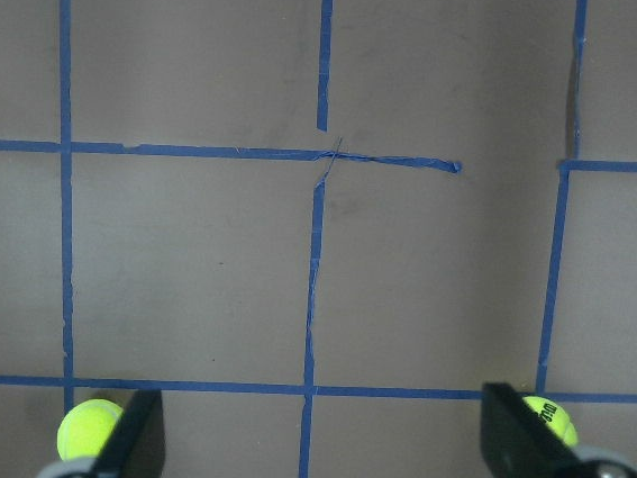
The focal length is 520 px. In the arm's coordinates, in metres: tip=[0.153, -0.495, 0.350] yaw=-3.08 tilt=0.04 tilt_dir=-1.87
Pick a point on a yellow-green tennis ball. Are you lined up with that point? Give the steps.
Yellow-green tennis ball: pixel (551, 413)
Spot straight below the gripper: (290, 243)
Error right in the picture ≈ 0.246 m
Error up in the picture ≈ -0.166 m
Picture right, in the arm's axes = (cos(yaw), sin(yaw)) = (cos(-3.08), sin(-3.08)) = (-0.998, -0.062)
Picture up, in the arm's axes = (-sin(yaw), cos(yaw)) = (0.062, -0.998)
Move = error right × picture right + error up × picture up = 0.246 × (-0.998, -0.062) + (-0.166) × (0.062, -0.998) = (-0.256, 0.150) m
Target = tip + move = (0.153, -0.495) + (-0.256, 0.150) = (-0.103, -0.345) m
Length of the move = √((-0.256)² + 0.150²) = 0.297 m
Lined up (within 0.02 m)? 0.297 ≥ 0.02, so no
